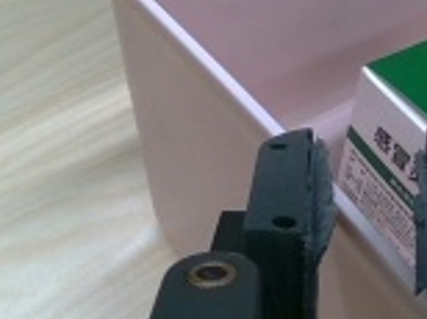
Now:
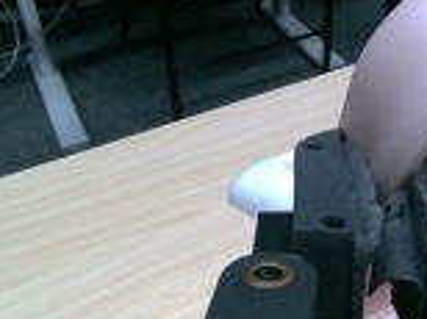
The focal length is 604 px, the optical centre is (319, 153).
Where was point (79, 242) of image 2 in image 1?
out of view
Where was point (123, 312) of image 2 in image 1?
out of view
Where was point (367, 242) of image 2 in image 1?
on the gripper
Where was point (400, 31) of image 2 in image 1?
out of view
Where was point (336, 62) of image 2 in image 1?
out of view
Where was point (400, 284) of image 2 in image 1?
on the gripper
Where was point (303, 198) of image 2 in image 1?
on the gripper
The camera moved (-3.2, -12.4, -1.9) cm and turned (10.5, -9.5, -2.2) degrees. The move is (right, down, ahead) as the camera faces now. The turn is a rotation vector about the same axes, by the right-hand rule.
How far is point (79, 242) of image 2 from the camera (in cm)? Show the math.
Match in image 1: out of view, so can't triangulate
Estimated depth ≈ 42.2 cm
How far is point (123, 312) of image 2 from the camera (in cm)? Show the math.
Match in image 1: out of view, so can't triangulate
Estimated depth ≈ 37.8 cm
